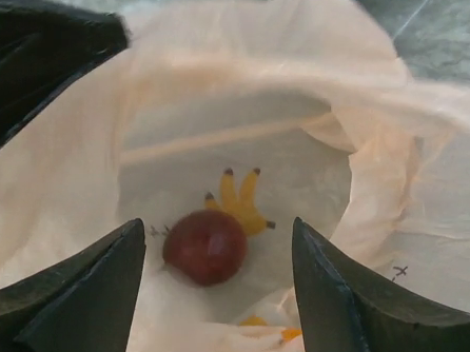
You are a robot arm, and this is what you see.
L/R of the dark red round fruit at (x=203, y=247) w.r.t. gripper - Left.
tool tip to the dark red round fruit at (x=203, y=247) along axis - 8.2 cm.
